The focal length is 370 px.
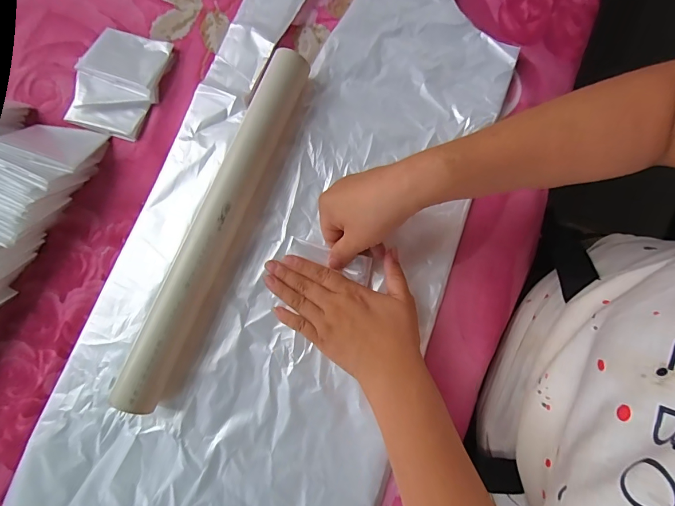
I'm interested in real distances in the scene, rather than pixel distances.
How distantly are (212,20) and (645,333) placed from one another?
0.48m

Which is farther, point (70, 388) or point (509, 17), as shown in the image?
point (509, 17)

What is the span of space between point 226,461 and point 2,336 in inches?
9.85

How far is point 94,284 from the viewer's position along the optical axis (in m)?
0.36

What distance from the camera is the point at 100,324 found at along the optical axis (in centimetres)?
34.9

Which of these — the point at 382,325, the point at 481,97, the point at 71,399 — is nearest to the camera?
the point at 382,325

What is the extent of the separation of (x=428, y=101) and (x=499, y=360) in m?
0.27

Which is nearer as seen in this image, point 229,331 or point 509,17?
point 229,331

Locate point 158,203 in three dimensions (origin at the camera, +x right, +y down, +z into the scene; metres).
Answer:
(-0.178, -0.049, 0.367)

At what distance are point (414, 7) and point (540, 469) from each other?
0.45 m

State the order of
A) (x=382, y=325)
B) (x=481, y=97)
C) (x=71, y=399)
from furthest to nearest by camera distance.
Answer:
1. (x=481, y=97)
2. (x=71, y=399)
3. (x=382, y=325)

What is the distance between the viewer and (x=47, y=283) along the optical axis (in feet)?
1.20

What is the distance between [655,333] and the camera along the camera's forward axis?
19.6 cm

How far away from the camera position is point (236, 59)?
1.293 feet

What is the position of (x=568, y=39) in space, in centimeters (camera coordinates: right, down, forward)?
(25.0, -23.0, 39.8)

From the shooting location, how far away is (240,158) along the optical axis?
0.35m

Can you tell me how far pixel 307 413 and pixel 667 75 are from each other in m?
0.38

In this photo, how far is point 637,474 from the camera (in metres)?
0.17

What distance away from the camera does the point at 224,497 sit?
317 mm

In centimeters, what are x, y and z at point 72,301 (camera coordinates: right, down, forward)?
(-25.8, 4.8, 36.0)

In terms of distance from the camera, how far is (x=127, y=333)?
0.35 metres

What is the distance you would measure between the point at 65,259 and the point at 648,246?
0.58 m

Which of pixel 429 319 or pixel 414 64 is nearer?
pixel 429 319
